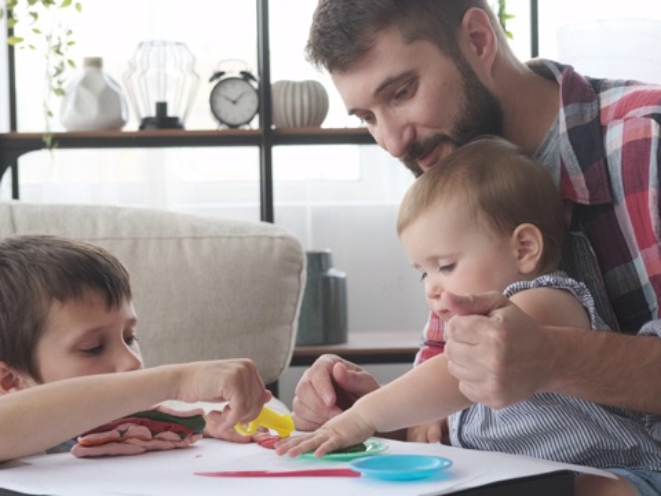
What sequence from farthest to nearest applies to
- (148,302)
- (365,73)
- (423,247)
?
1. (148,302)
2. (365,73)
3. (423,247)

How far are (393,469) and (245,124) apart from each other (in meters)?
2.50

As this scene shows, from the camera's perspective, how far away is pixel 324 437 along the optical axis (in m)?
1.13

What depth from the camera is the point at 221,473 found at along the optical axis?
1.04m

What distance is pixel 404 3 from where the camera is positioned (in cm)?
172

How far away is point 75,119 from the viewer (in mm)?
3308

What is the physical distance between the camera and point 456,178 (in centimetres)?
143

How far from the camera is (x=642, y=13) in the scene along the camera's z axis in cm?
385

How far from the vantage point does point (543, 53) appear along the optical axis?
12.7ft

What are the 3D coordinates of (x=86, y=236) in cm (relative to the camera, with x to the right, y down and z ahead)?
(-46, -2, 234)

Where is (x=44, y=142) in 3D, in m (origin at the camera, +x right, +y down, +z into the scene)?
(-0.76, -0.28, 3.30)

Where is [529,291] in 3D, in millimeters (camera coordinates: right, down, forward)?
(209, 45, 1293)

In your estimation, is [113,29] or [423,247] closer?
[423,247]

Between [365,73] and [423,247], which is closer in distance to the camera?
[423,247]

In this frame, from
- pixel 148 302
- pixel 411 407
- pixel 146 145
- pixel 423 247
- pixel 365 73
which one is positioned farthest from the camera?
pixel 146 145

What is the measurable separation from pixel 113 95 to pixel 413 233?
6.71ft

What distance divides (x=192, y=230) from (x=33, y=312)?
0.94 m

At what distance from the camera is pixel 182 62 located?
3.50 m

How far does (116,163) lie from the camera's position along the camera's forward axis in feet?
12.3

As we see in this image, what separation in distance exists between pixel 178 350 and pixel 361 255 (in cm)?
163

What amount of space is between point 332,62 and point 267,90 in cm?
165

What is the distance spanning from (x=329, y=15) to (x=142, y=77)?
6.02 ft

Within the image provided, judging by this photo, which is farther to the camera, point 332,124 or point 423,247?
point 332,124
